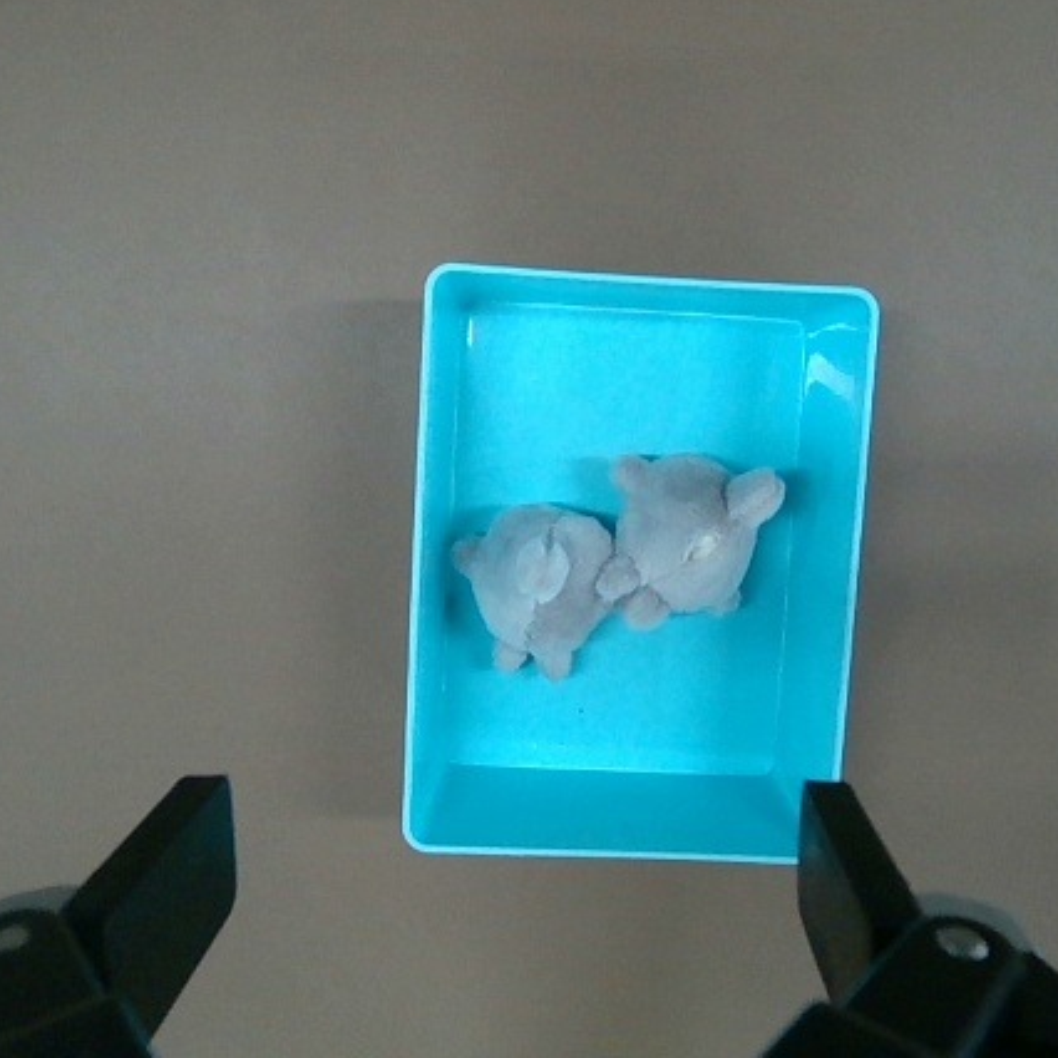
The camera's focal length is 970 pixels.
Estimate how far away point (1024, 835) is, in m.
0.65
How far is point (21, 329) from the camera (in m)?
0.60
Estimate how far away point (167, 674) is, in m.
0.62
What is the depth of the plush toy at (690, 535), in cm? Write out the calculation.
Real size ≈ 9.1 cm
Edge pixels: (679, 611), (702, 458)
Size in pixels = √((702 − 679)² + (611 − 458)²) = 155 px
Depth = focal length × real size / size in pixels = 970 × 9.1 / 155 = 56.9 cm
